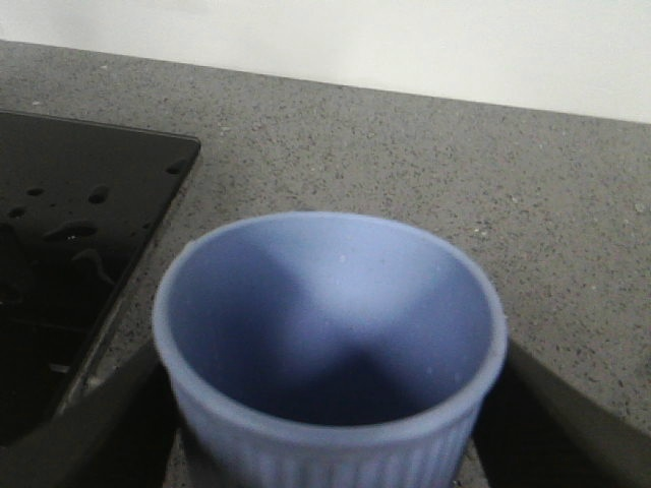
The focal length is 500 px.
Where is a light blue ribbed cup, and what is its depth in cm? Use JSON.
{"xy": [331, 345], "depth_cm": 14.8}
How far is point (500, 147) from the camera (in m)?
0.356
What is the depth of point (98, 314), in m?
0.227
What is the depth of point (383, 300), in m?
0.143
